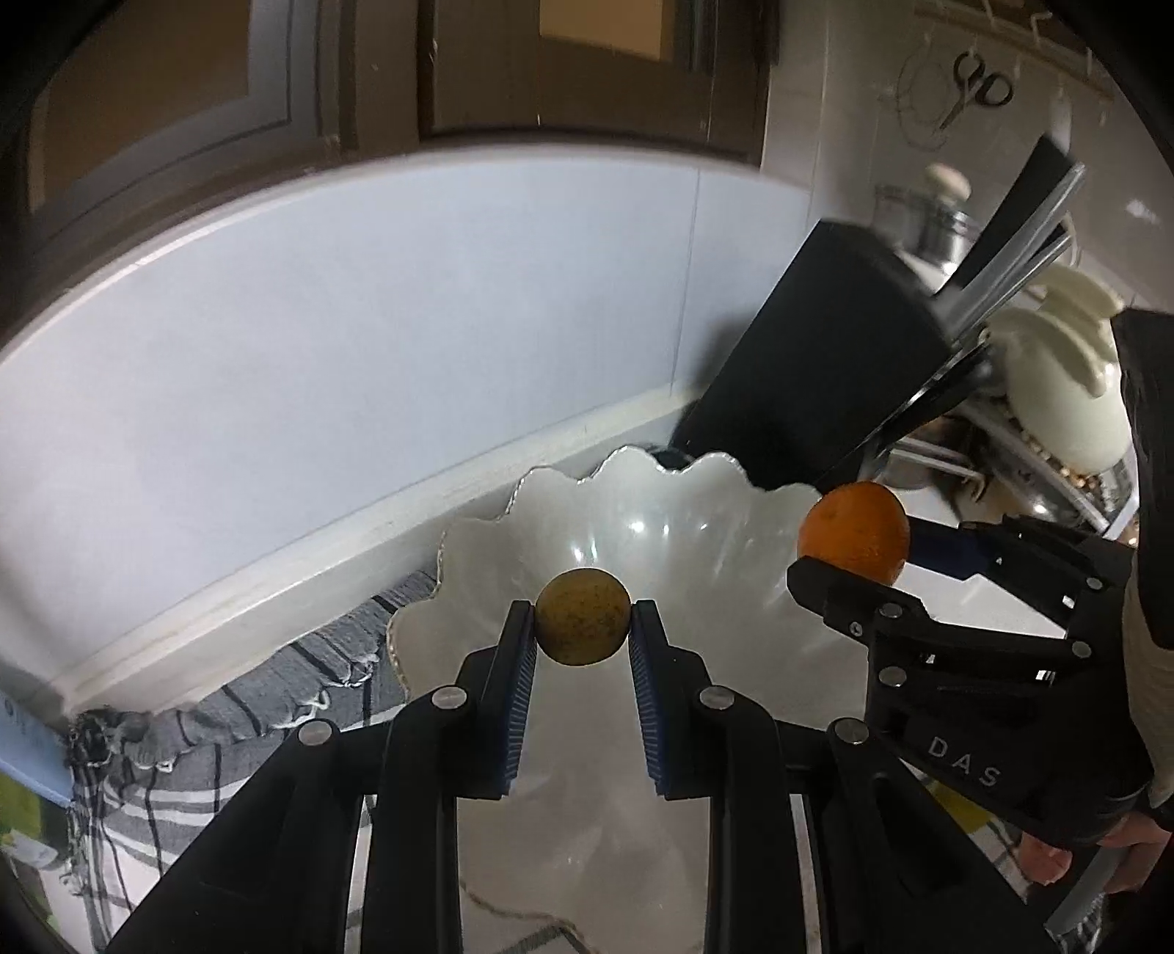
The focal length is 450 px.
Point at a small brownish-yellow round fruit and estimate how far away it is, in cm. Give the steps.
Position in the image: (585, 607)
Endpoints: (583, 567), (583, 665)
Span in the image = 665 − 567 = 98 px
Actual span ≈ 2.6 cm
Depth = focal length × actual span / span in the image = 450 × 2.6 / 98 = 11.9 cm
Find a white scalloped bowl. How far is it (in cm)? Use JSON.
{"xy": [585, 846], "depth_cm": 16.9}
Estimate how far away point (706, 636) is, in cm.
26.1
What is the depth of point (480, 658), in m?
0.095
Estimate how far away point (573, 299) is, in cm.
26.6
